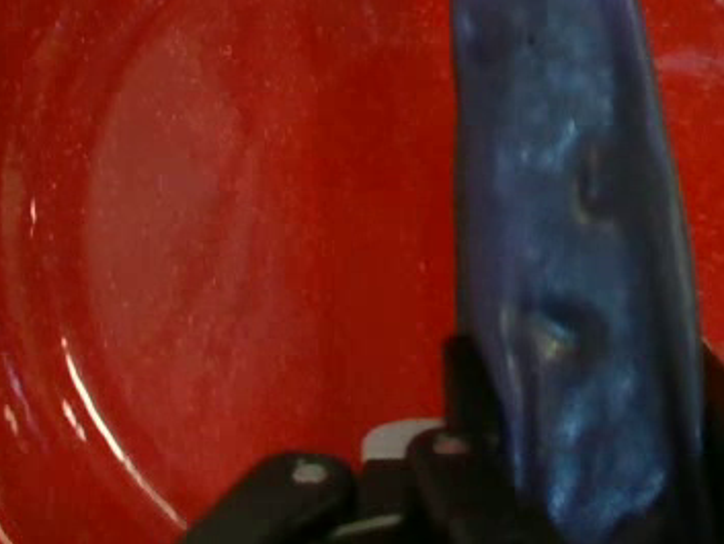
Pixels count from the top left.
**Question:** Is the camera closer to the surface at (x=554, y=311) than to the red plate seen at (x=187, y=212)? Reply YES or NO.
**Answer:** YES

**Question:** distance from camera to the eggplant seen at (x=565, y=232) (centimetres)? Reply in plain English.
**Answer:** 16.9 centimeters or so.

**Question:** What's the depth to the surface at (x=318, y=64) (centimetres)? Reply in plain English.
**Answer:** Approximately 29.0 centimeters.

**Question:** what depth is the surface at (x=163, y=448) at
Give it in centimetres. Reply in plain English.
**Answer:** Approximately 27.3 centimeters.

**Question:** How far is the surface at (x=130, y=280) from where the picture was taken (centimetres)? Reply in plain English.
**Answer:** About 28.0 centimeters from the camera.

